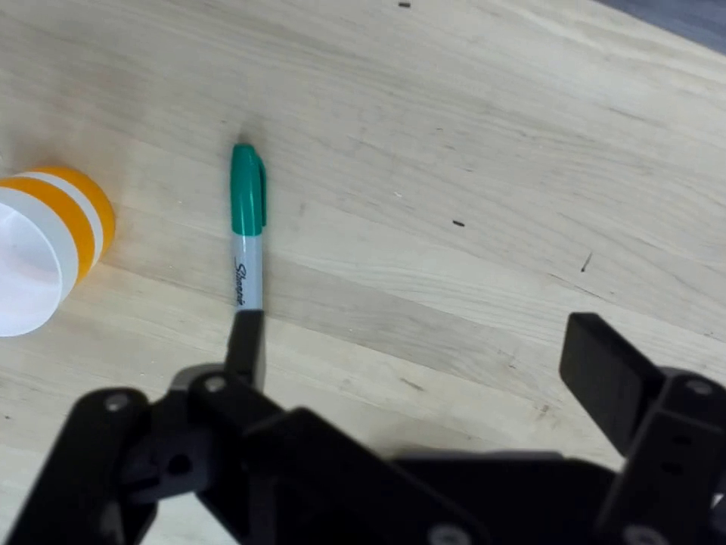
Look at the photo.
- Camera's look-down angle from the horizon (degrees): 67
